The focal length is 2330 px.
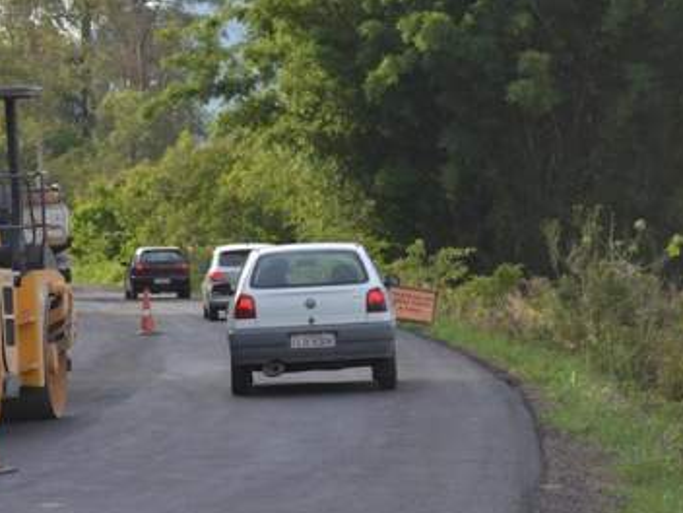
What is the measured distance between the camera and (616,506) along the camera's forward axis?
47.0ft

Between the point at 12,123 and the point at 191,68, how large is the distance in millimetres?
34960

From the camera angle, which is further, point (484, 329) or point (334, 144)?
point (334, 144)

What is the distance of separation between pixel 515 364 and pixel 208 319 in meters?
17.1

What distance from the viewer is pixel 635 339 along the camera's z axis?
1044 inches

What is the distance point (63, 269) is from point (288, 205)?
36796 mm

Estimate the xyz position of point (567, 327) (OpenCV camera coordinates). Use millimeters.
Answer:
(2948, 930, 30782)

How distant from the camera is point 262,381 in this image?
27.1 metres

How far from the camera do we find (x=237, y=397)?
79.6 feet

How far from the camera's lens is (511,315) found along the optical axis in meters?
36.9

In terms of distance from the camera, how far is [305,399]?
2377cm

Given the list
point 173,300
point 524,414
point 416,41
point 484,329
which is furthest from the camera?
point 173,300

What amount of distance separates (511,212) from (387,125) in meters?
3.47

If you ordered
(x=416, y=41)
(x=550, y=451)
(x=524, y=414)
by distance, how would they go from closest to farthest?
1. (x=550, y=451)
2. (x=524, y=414)
3. (x=416, y=41)

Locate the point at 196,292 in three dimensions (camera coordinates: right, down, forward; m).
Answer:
(-4.16, 1.03, 67.07)

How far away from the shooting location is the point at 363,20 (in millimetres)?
52971

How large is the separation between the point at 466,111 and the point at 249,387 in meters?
27.6

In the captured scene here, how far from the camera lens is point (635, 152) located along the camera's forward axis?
53.1m

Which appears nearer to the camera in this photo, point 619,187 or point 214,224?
point 619,187

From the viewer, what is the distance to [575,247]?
29.9 metres

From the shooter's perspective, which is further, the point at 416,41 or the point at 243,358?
the point at 416,41

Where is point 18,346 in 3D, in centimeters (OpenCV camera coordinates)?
(-293, 82, 2096)

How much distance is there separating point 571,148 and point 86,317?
11904 mm
